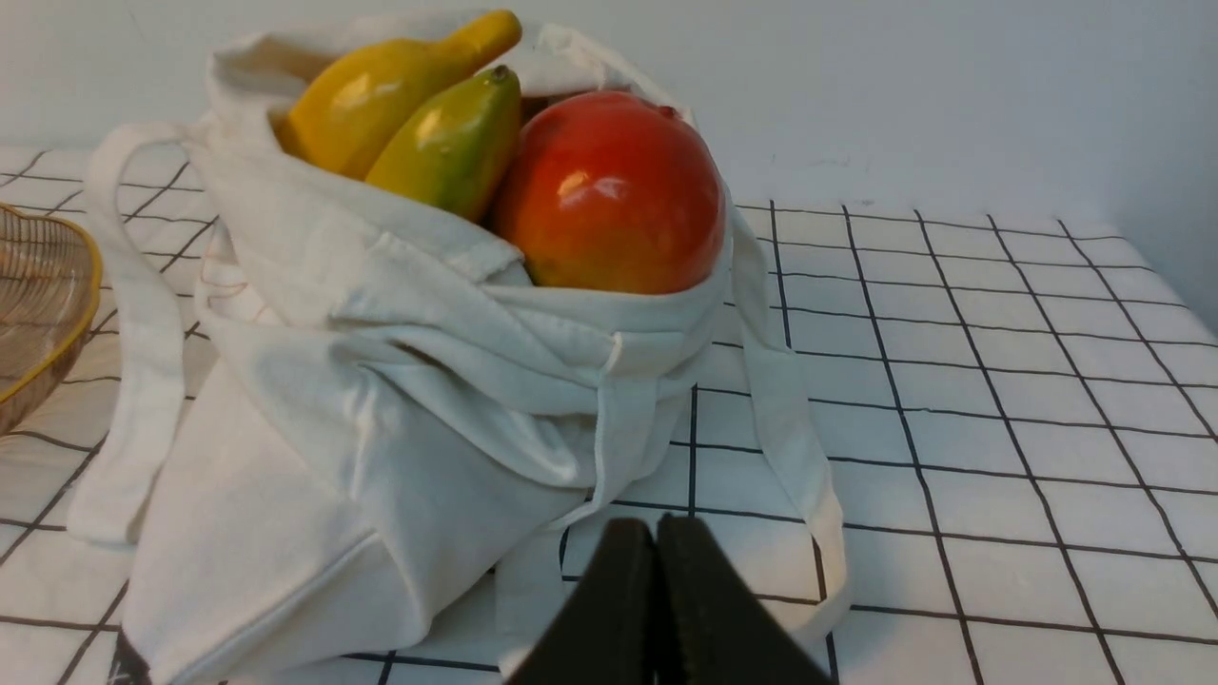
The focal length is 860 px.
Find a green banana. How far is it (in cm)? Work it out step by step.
Pixel: (453, 143)
Opposite edges: (415, 113), (510, 163)
Size in pixels = √((510 - 415)² + (163 - 113)²) = 107 px
Physical size ≈ 2.7 cm
Depth = focal length × physical size / size in pixels = 860 × 2.7 / 107 = 21.7 cm
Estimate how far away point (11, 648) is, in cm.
26.8
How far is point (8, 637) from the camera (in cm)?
27.1
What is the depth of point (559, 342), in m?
0.23
